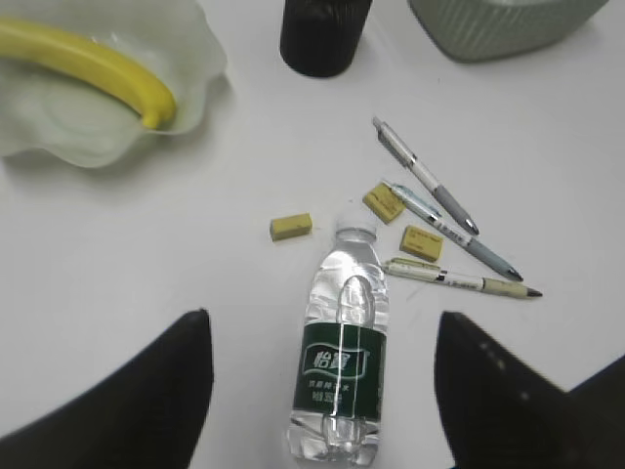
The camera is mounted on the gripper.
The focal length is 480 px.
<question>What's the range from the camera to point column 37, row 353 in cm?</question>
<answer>33.1</answer>
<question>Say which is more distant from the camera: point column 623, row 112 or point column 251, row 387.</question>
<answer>point column 623, row 112</answer>
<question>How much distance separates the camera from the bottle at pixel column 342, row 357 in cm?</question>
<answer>30.9</answer>
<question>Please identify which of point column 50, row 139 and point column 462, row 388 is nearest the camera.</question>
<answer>point column 462, row 388</answer>
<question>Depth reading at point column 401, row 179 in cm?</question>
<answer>44.2</answer>
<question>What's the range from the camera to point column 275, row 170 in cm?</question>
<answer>42.6</answer>
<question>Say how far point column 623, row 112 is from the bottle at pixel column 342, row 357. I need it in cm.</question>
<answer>43.3</answer>
